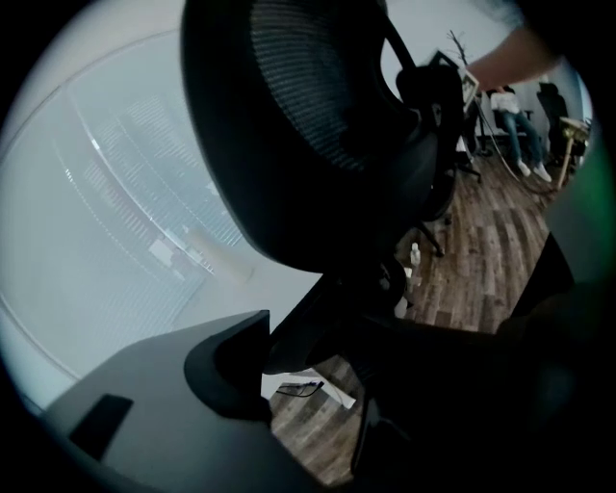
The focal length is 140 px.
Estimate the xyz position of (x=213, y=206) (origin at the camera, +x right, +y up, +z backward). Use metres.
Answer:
(-0.451, 0.183, -0.609)

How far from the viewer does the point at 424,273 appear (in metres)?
0.91

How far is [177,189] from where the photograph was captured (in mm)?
492

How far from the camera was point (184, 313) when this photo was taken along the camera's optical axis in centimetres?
52.5

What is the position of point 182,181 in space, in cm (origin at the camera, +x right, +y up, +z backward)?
(-56.4, 28.6, -50.1)

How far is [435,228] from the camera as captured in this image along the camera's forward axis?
1069 mm

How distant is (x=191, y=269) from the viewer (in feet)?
1.83

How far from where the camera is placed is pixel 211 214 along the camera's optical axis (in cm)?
60.6

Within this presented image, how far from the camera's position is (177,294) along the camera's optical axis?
516mm

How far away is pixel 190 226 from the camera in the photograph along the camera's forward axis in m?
0.55

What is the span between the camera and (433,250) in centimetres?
96.8
